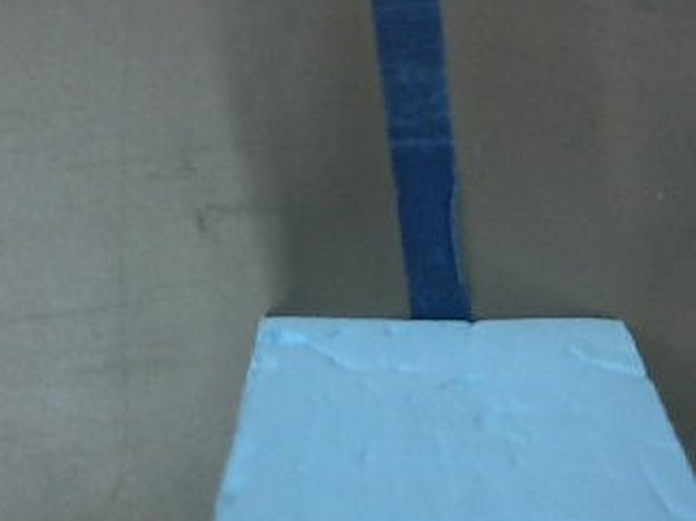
Work out how far the surface at (269, 351) is from the surface at (545, 111). Give it in metres. Leave out the unit. -> 0.06
Tell me the distance between the camera and the surface at (409, 286). Give it in metres. Leave out the unit. -> 0.17
Distance of the surface at (409, 286) relative to the surface at (359, 269) (metres)? Leave out the unit. -> 0.01
Depth estimate for the surface at (545, 111), please. Give it in metres. Leave out the unit. -> 0.15
How far off is the surface at (52, 57) from the surface at (394, 351) (metres)? Leave out the unit. -> 0.07
